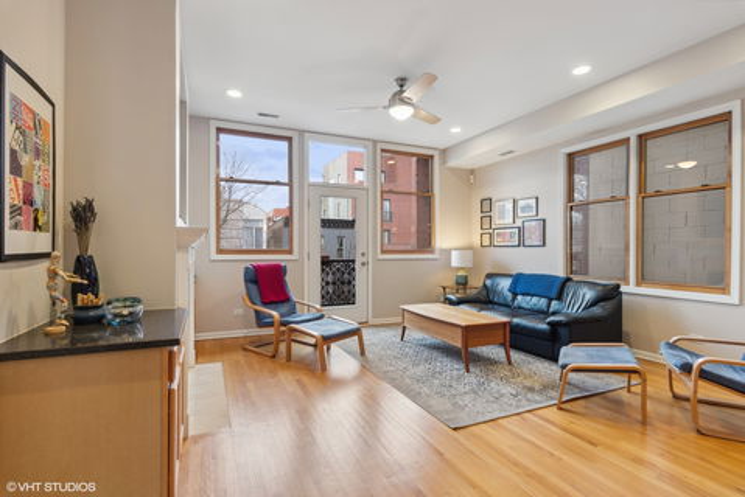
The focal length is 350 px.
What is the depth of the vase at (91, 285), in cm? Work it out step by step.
Edge pixels: (76, 255), (76, 304)
Actual span ~ 26.7 cm
Span in pixels = 304 - 255 = 49 px
Depth = focal length * actual span / span in pixels = 350 * 26.7 / 49 = 190.7 cm
